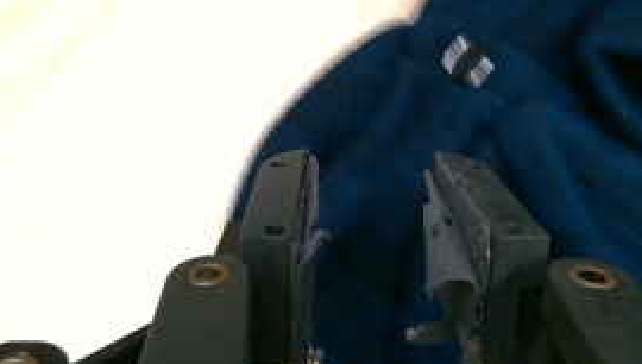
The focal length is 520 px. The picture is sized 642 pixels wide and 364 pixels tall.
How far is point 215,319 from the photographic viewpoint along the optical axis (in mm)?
62

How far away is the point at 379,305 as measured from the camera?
0.115 m

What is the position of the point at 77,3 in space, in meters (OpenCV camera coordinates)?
(-0.088, -0.064, 0.184)

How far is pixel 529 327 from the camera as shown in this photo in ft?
0.239

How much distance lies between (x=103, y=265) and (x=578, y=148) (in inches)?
5.22

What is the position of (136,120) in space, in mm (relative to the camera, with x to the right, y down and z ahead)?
(-59, -20, 167)

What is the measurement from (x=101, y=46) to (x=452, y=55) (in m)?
0.118

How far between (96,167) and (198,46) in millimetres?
52

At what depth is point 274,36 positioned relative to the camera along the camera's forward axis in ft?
0.566

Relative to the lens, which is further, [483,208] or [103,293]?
[103,293]

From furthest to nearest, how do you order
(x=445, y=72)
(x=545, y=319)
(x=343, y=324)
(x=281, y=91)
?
(x=281, y=91)
(x=445, y=72)
(x=343, y=324)
(x=545, y=319)

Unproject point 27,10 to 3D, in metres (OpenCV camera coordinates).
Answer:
(-0.106, -0.062, 0.185)

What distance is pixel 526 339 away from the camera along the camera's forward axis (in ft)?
0.241

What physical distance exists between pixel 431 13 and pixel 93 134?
115 mm

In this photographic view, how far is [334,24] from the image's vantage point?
0.172 meters

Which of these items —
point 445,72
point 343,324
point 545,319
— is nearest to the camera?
point 545,319

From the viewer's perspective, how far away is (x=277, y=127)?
0.161 metres

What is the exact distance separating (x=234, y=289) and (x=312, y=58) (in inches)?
4.52

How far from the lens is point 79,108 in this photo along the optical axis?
17.0 cm

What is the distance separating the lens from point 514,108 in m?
0.132

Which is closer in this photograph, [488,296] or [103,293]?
[488,296]

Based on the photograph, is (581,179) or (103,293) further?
(103,293)

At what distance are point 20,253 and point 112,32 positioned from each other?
7.9cm
